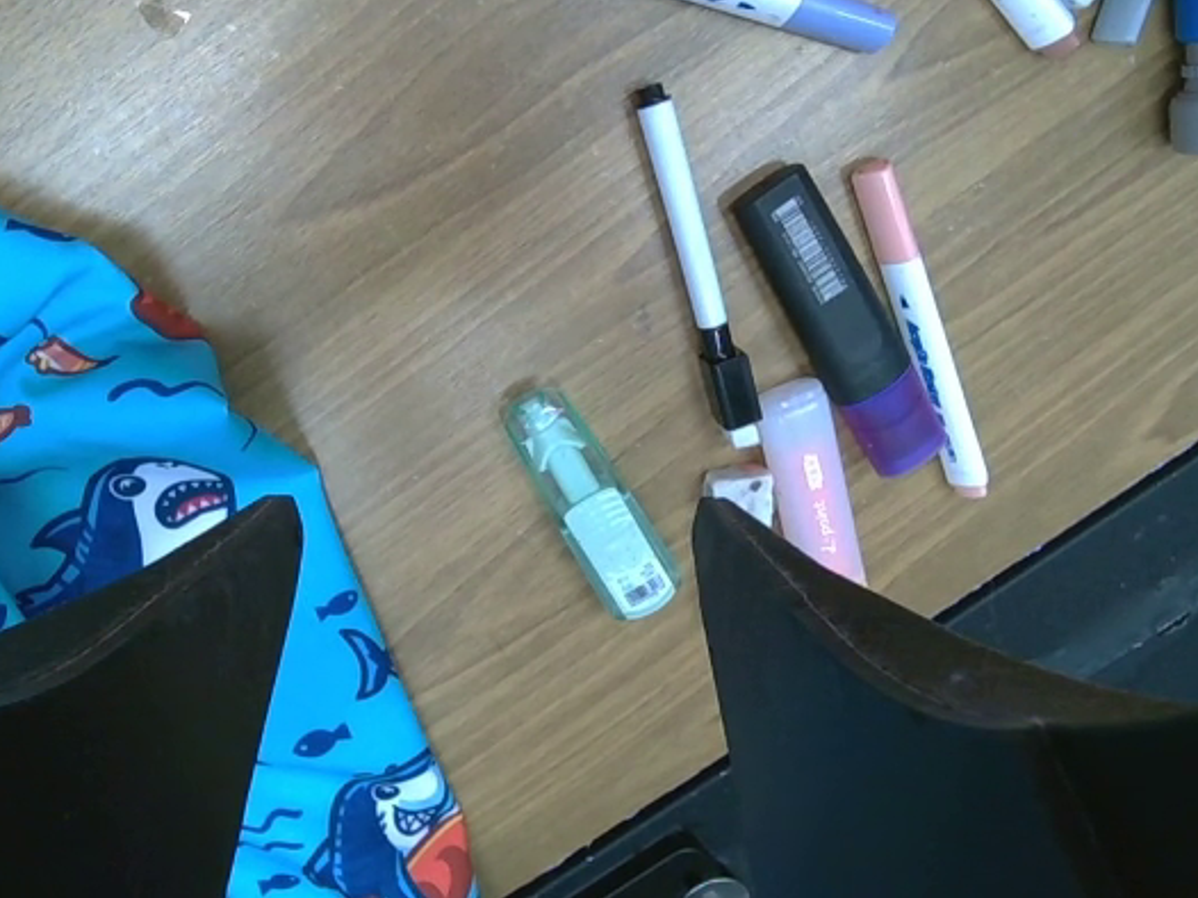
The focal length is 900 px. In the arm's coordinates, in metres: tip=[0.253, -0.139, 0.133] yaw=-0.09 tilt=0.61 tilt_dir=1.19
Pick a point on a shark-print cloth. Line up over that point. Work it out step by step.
Shark-print cloth: at (17, 427)
Where the gripper would land: (431, 350)
Error right in the image ≈ -0.102 m
Error up in the image ≈ -0.004 m
Image right, in the arm's axes = (cos(yaw), sin(yaw)) = (cos(-0.09), sin(-0.09)) = (0.996, -0.090)
Image up, in the arm's axes = (-sin(yaw), cos(yaw)) = (0.090, 0.996)
Move = error right · image right + error up · image up = -0.102 · (0.996, -0.090) + (-0.004) · (0.090, 0.996) = (-0.102, 0.005) m
Target = tip + move = (0.253, -0.139) + (-0.102, 0.005) = (0.151, -0.134) m
Distance to move = √((-0.102)² + 0.005²) = 0.102 m
Already lined up (within 0.02 m)? 0.102 ≥ 0.02, so no
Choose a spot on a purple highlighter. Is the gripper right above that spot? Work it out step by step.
Purple highlighter: at (868, 374)
Where the gripper would land: (431, 350)
Error right in the image ≈ 0.132 m
Error up in the image ≈ -0.011 m
Image right, in the arm's axes = (cos(yaw), sin(yaw)) = (cos(-0.09), sin(-0.09)) = (0.996, -0.090)
Image up, in the arm's axes = (-sin(yaw), cos(yaw)) = (0.090, 0.996)
Move = error right · image right + error up · image up = 0.132 · (0.996, -0.090) + (-0.011) · (0.090, 0.996) = (0.130, -0.023) m
Target = tip + move = (0.253, -0.139) + (0.130, -0.023) = (0.383, -0.162) m
Distance to move = √(0.130² + (-0.023)²) = 0.132 m
Lined up (within 0.02 m)? 0.132 ≥ 0.02, so no
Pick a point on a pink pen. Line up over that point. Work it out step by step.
Pink pen: at (796, 427)
Where the gripper would land: (431, 350)
Error right in the image ≈ 0.111 m
Error up in the image ≈ -0.028 m
Image right, in the arm's axes = (cos(yaw), sin(yaw)) = (cos(-0.09), sin(-0.09)) = (0.996, -0.090)
Image up, in the arm's axes = (-sin(yaw), cos(yaw)) = (0.090, 0.996)
Move = error right · image right + error up · image up = 0.111 · (0.996, -0.090) + (-0.028) · (0.090, 0.996) = (0.108, -0.038) m
Target = tip + move = (0.253, -0.139) + (0.108, -0.038) = (0.361, -0.177) m
Distance to move = √(0.108² + (-0.038)²) = 0.114 m
Already lined up (within 0.02 m)? 0.114 ≥ 0.02, so no
